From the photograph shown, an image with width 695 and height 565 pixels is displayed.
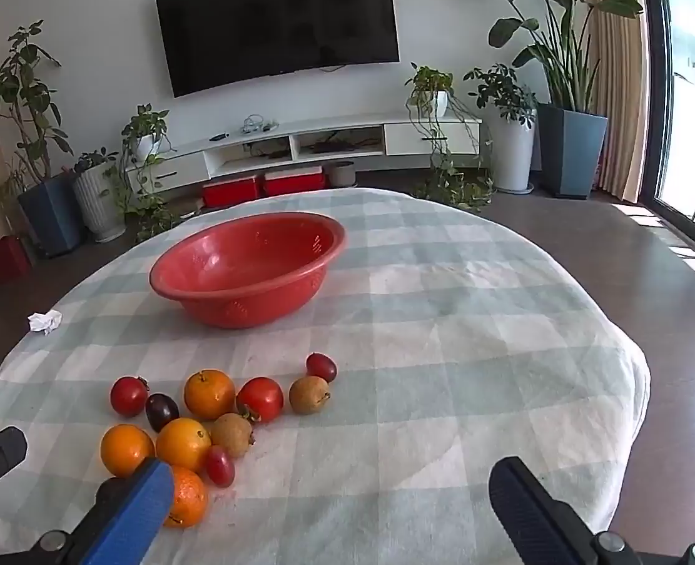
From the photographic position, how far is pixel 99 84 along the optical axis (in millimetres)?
1902

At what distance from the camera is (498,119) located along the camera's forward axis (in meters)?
1.86

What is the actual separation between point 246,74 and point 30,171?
1630 millimetres

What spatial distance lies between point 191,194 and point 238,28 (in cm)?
109.5

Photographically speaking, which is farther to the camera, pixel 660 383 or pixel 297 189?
pixel 297 189

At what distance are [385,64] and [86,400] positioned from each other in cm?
230.5

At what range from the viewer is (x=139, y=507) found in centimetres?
7.3

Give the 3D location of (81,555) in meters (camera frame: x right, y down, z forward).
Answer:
(-0.053, 0.051, 0.047)

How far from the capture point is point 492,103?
191.0 cm

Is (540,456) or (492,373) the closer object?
(540,456)

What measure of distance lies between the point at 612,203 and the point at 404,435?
2.49 metres

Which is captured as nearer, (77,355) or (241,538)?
(241,538)

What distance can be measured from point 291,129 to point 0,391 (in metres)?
2.01

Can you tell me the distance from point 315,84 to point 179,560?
2.38 meters

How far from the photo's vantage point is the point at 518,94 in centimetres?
179.1

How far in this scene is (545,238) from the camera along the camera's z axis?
1.57m

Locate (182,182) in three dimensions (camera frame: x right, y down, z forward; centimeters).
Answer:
(-93.0, -60.9, 202.9)

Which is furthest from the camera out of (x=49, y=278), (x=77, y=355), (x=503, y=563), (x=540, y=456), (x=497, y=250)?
(x=49, y=278)

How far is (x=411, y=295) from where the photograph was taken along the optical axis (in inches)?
14.50

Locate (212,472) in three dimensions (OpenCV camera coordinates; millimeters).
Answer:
(-81, 111, 197)

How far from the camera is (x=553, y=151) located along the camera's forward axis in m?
1.93

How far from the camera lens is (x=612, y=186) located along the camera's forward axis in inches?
80.85

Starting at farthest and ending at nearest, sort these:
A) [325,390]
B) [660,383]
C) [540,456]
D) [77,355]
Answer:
[660,383]
[77,355]
[325,390]
[540,456]
